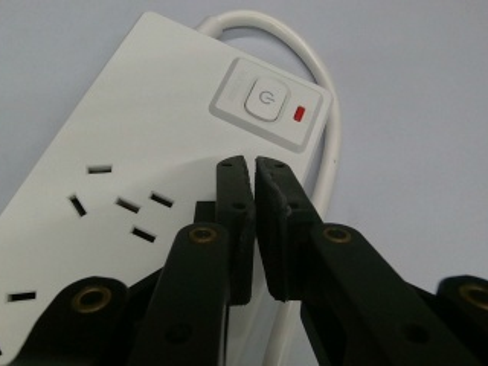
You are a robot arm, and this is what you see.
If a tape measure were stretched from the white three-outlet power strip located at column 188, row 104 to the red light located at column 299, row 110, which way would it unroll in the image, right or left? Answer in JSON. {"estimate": "right"}
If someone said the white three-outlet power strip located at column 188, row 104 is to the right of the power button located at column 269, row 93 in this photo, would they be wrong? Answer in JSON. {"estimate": "yes"}
